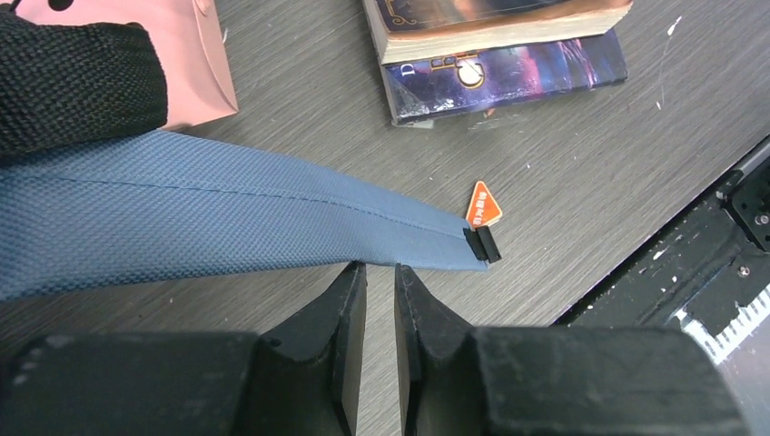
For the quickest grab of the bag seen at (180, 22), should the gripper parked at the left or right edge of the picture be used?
Left
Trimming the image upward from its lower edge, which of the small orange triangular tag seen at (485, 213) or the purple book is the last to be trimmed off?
The purple book
